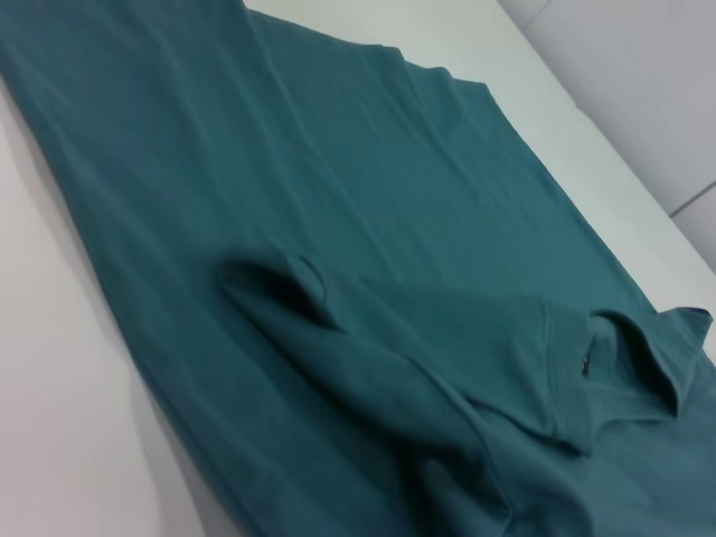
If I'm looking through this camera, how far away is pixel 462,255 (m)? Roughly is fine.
0.44
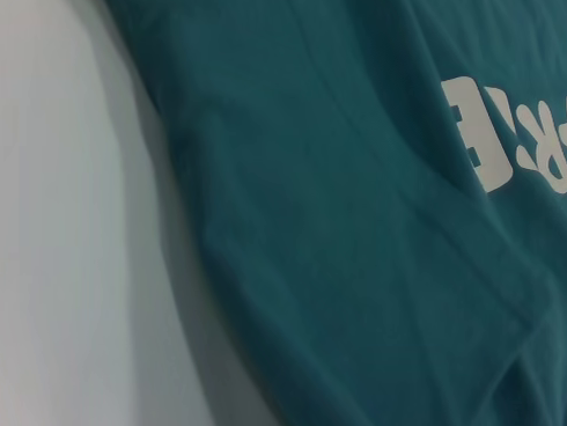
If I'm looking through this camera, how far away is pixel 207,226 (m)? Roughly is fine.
0.18
